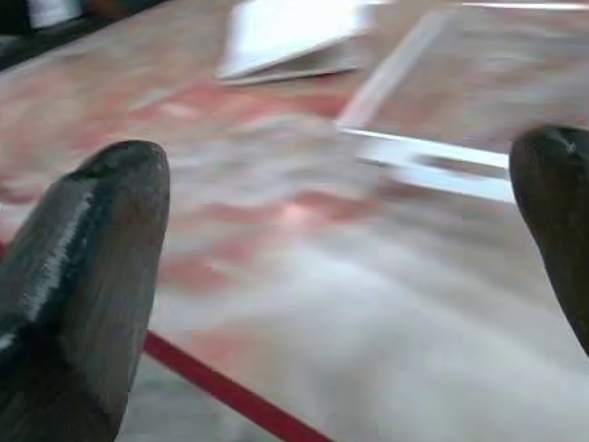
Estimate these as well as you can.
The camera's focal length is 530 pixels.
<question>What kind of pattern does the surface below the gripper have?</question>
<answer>It has blurry, irregular reddish patches over a pale whitish-grey background.</answer>
<question>Determine whether the spot at pixel (144, 110) is located at a distance greater than 18cm from the camera. (yes/no)</question>
<answer>yes</answer>
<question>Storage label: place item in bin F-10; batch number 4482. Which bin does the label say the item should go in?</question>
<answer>Bin F-10</answer>
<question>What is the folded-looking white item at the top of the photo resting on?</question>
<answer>The patterned surface</answer>
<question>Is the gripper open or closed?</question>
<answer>Open</answer>
